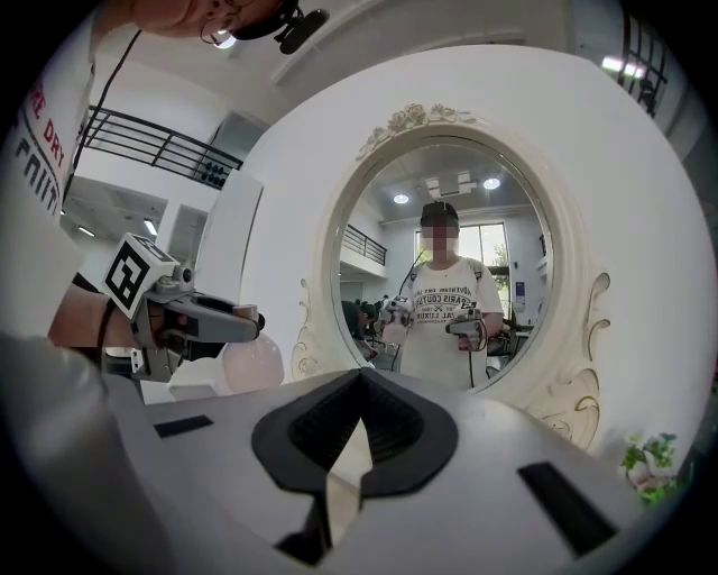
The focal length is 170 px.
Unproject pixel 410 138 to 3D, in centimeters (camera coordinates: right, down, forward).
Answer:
(12.4, -36.8, 33.7)

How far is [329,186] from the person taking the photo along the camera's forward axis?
1.609 feet

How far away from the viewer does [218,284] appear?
860 millimetres

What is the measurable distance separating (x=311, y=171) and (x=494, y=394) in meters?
0.838

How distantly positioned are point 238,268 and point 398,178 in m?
1.079

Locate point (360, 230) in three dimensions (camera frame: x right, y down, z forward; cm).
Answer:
(0.1, -13.8, 41.5)

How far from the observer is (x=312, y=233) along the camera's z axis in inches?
19.86

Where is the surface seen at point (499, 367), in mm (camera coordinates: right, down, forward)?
(218, 128, 205)

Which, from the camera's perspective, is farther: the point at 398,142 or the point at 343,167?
the point at 343,167

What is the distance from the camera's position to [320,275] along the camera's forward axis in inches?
16.82

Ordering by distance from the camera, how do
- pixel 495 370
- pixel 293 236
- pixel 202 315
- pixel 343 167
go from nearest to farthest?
pixel 202 315 → pixel 495 370 → pixel 343 167 → pixel 293 236

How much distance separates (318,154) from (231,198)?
74.4 centimetres

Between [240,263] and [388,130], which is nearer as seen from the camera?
[388,130]

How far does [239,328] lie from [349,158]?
1.745 feet

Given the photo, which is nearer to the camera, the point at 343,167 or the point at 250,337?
the point at 250,337

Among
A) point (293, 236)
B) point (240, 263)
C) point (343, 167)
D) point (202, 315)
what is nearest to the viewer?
point (202, 315)

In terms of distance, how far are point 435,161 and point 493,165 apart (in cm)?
12.7

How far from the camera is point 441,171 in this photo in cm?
30.9

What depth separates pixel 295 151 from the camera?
2.533ft

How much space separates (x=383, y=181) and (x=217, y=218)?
105.6cm

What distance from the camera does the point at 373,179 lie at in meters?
0.427

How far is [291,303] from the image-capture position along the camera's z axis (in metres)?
0.519

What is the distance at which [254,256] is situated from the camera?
2.854 feet
